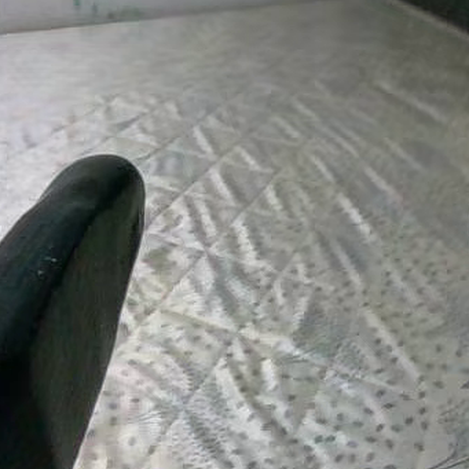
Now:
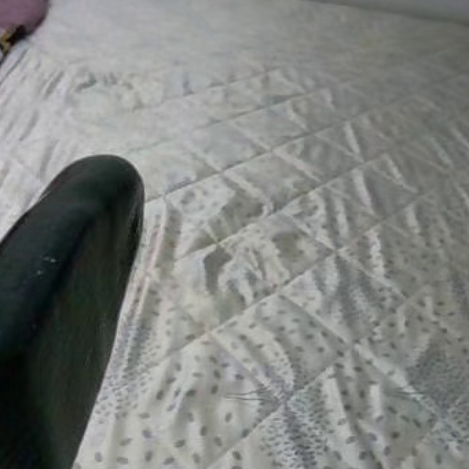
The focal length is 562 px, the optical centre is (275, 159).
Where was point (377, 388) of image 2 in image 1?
[268, 362]
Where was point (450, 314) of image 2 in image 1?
[321, 272]
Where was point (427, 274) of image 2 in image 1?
[294, 243]
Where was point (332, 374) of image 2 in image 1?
[223, 365]
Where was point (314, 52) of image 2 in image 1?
[151, 70]
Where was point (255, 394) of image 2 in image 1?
[154, 410]
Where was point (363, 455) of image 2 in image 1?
[266, 426]
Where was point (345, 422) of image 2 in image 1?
[244, 403]
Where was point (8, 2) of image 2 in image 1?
out of view
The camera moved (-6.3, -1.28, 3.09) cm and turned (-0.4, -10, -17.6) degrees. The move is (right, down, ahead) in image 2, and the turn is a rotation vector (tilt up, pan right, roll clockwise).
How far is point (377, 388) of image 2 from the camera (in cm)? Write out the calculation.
Same point in image 1: (268, 362)
Lens distortion: small
Without the rotation = (268, 362) rotated by (0.4, 10, 17.6) degrees = (304, 362)
Disparity in x = 304 - 377 = -73 px
Pixels from centre = 304 - 275 = 29 px
Depth = (focal length · move right - pixels from centre · move ahead) / disparity = (562 · (-6.3) - 29 · 3.09) / (-73) = (-3540.6 - 89.61) / (-73) = -3630.21 / (-73) = 49.7 cm
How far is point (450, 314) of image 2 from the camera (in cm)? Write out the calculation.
Same point in image 1: (321, 272)
Lens distortion: small
Without the rotation = (321, 272) rotated by (0.4, 10, 17.6) degrees = (383, 295)
Disparity in x = 383 - 450 = -67 px
Pixels from centre = 383 - 275 = 108 px
Depth = (focal length · move right - pixels from centre · move ahead) / disparity = (562 · (-6.3) - 108 · 3.09) / (-67) = (-3540.6 - 333.72) / (-67) = -3874.32 / (-67) = 57.8 cm
